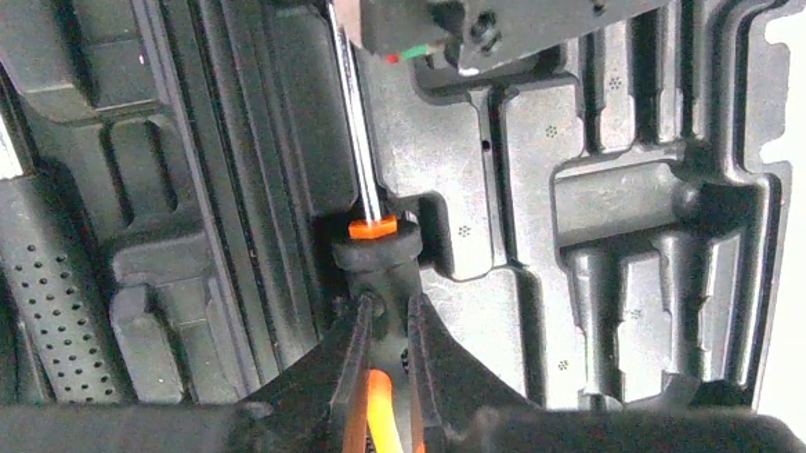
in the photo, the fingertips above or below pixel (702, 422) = above
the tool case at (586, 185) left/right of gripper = right
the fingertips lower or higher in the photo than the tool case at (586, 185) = lower
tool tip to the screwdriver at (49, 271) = 81 mm
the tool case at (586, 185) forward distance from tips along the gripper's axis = 27 mm
